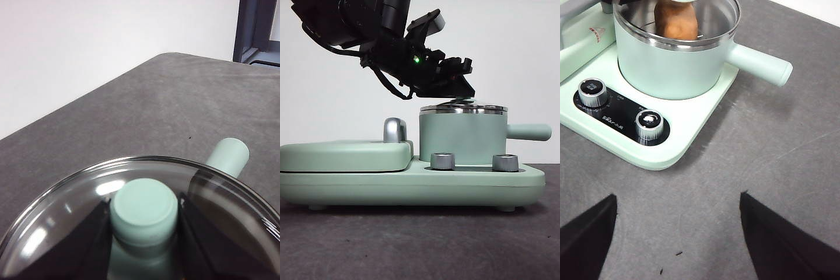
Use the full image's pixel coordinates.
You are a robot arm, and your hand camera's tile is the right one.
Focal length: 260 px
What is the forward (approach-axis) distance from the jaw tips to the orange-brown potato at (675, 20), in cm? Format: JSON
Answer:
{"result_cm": 24.9}
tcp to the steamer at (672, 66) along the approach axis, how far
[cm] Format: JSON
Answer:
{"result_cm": 21.6}
